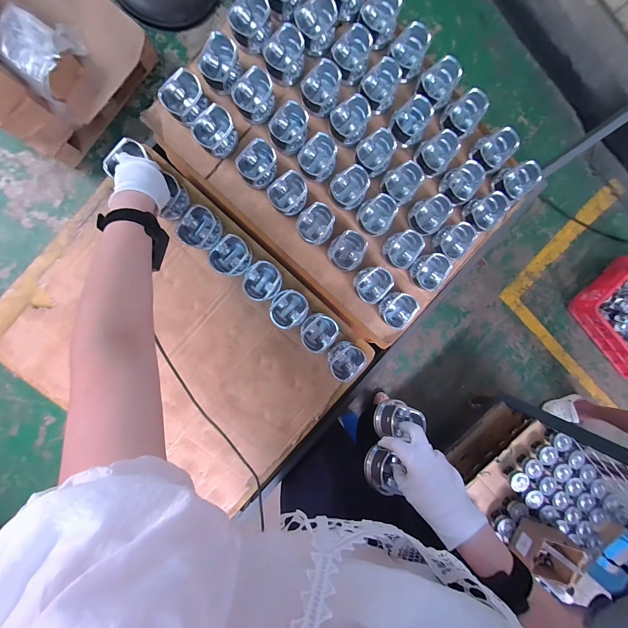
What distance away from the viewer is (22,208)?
1.11 m

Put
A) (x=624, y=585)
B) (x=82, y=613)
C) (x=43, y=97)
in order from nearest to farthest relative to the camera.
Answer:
(x=82, y=613) < (x=43, y=97) < (x=624, y=585)

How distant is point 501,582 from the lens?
0.29 m

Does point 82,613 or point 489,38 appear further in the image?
point 489,38

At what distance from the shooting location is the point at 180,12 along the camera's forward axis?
100.6 cm

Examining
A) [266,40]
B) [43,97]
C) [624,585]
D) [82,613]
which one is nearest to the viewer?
[82,613]

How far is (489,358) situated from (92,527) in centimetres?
163.5

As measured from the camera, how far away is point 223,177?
536 millimetres

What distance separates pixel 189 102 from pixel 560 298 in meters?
1.68

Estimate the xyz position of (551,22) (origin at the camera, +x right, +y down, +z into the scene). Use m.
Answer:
(1.027, -1.260, 1.142)

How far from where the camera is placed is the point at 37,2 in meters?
0.92

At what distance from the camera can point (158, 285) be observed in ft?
1.75

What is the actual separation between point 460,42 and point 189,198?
4.734 ft

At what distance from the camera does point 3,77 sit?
814 mm

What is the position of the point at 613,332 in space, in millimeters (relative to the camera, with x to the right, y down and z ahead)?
(1352, 85, 1193)

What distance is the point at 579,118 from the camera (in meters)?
1.18

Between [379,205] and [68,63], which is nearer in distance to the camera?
[379,205]

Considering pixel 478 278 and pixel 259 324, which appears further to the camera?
pixel 478 278

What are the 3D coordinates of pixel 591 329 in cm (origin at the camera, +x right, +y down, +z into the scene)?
(134.5, 7.7, 127.8)

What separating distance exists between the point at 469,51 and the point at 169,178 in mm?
1494

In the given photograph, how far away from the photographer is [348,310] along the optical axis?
1.903 ft

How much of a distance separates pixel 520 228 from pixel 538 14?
0.86 metres

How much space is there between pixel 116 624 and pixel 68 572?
6.1cm
